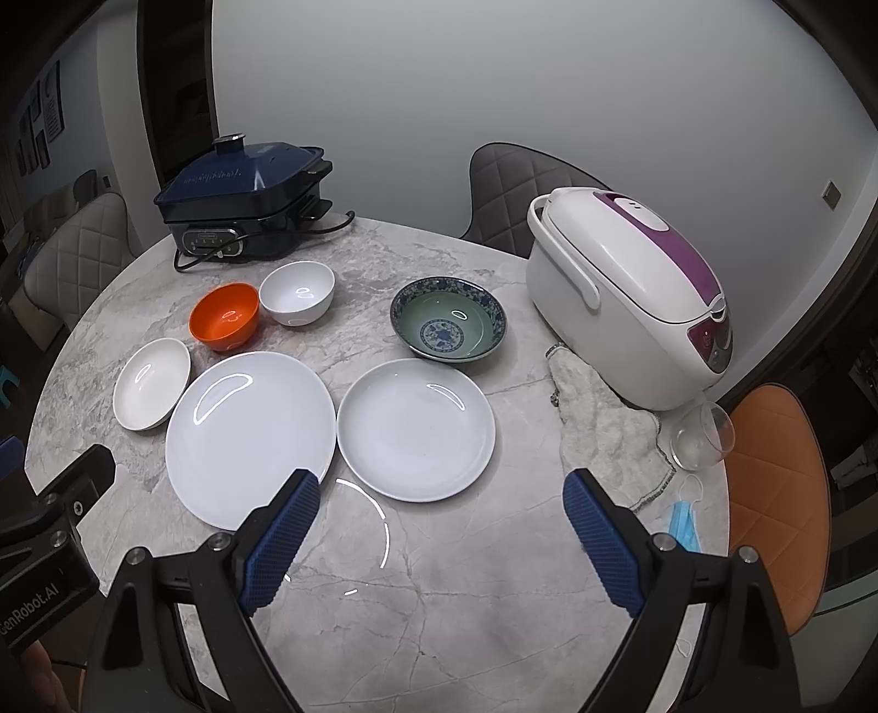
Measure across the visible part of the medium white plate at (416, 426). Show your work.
Real size ≈ 17.7 cm
Edges: (338, 430), (495, 430)
Apparent size = 495 - 338 = 157 px
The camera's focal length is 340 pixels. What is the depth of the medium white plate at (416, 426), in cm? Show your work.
Distance = focal length × real size / apparent size = 340 × 17.7 / 157 = 38.3 cm
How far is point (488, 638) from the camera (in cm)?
26.0
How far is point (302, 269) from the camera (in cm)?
45.0
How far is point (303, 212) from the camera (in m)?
0.50
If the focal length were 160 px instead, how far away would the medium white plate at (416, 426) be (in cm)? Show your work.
Distance = focal length × real size / apparent size = 160 × 17.7 / 157 = 18.0 cm
